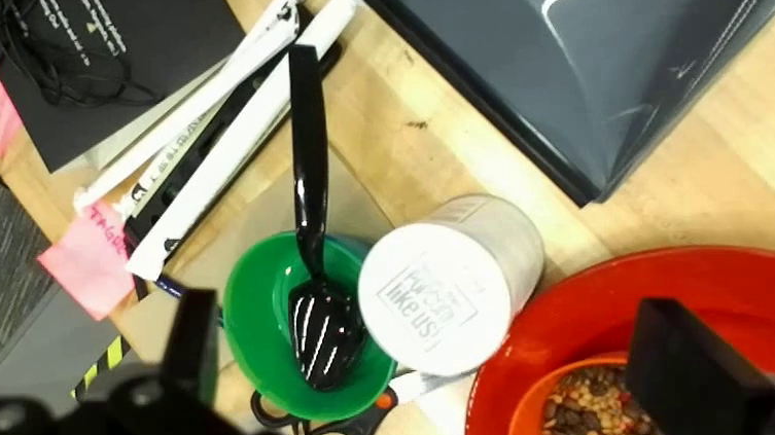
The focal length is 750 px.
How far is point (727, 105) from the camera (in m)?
0.375
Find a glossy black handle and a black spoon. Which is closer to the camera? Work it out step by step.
Glossy black handle: pixel (304, 65), depth ≈ 39.2 cm
Black spoon: pixel (322, 304), depth ≈ 46.8 cm
Comparison: 39.2 < 46.8
Closer to the camera: glossy black handle
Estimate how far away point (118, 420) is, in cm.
10.8
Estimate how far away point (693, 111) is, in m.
0.382
